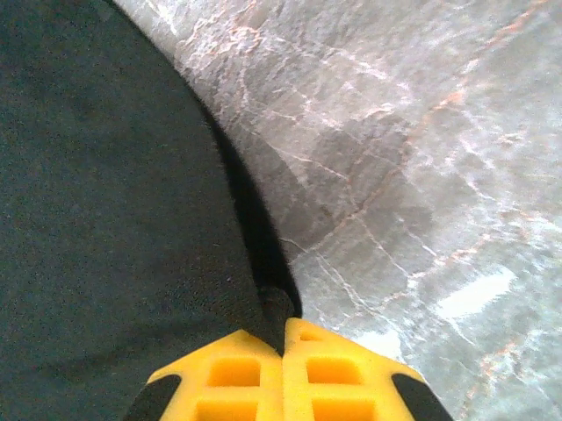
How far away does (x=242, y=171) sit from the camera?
12.7 centimetres

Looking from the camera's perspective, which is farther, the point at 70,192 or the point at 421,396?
the point at 70,192

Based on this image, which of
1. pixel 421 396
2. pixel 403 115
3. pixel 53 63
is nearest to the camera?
pixel 421 396

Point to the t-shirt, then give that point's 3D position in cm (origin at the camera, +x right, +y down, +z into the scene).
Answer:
(106,220), at (-7.2, 0.5, 13.9)

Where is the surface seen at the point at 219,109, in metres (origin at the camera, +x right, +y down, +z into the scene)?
(-0.024, -0.036, 0.125)

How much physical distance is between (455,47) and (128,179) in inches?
4.87

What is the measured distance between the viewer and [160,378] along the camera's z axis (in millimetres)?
62

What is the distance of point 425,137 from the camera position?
112 mm

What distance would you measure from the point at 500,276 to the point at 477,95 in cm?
6.0

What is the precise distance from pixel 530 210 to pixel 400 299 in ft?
0.166

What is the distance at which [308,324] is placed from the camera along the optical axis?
85mm

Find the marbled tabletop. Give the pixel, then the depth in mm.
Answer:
(421, 158), 113 mm

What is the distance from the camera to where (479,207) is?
0.366 ft

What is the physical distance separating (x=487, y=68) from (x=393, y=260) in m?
0.068

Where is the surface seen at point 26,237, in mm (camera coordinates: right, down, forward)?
(-111, 13, 147)

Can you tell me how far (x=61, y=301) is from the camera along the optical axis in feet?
0.485

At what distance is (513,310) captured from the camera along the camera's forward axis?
11.4 centimetres

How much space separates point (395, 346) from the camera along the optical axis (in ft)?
0.411

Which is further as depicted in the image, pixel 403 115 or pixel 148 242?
pixel 148 242
